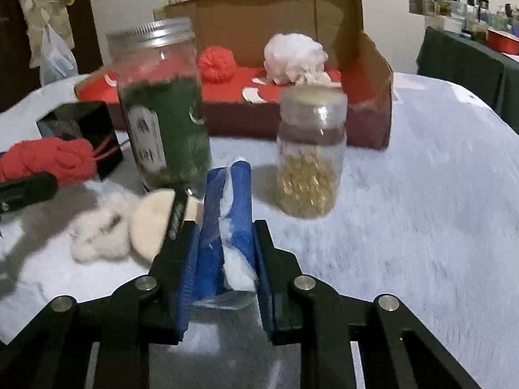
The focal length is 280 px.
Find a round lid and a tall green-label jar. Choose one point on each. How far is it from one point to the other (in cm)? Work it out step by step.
Round lid: at (168, 31), depth: about 14.7 cm
Tall green-label jar: at (155, 56), depth: about 15.0 cm
Difference across the image: about 1.6 cm
Depth difference = 15.0 - 14.7 = 0.3 cm
Distance = sqrt(difference across the image^2 + depth difference^2) = sqrt(1.6^2 + 0.3^2) = 1.6 cm
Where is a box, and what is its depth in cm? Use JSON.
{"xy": [241, 23], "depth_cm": 45.0}
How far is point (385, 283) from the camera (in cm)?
12.1
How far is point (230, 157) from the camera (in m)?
0.246
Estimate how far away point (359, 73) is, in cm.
34.8
